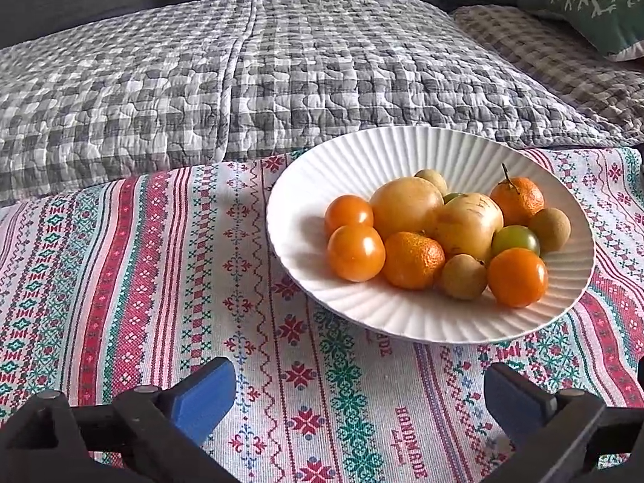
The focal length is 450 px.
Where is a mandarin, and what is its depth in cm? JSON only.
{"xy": [414, 260], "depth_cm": 25.6}
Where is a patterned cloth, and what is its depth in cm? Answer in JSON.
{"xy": [71, 272], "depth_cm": 28.0}
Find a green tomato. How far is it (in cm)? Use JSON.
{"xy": [515, 240], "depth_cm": 26.2}
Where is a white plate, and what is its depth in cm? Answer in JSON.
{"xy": [307, 175], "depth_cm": 31.6}
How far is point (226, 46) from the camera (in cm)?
42.6
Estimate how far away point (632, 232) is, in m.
0.334
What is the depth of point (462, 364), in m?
0.245
